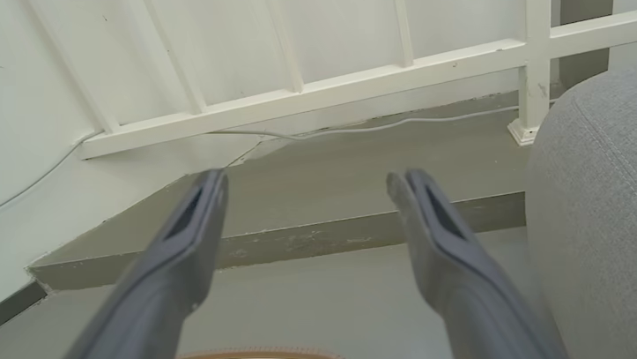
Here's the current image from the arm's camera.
Looking at this photo, what's the depth of the spot at pixel (354, 191)? Tell me briefly. -> About 0.773 m from the camera.
Can you see whether the spot at pixel (152, 49) or the spot at pixel (473, 289) is farther from the camera? Tell me briefly. -> The spot at pixel (152, 49) is the more distant one.
Would the spot at pixel (67, 116) be more than 0.46 m from the camera in this shot? Yes or no? -> Yes.
Which is farther away in this picture, the spot at pixel (572, 232) or the spot at pixel (346, 313)? Tell me briefly. -> The spot at pixel (346, 313) is deeper.
please estimate depth for the spot at pixel (222, 67)
Tell me briefly. -> About 0.981 m.
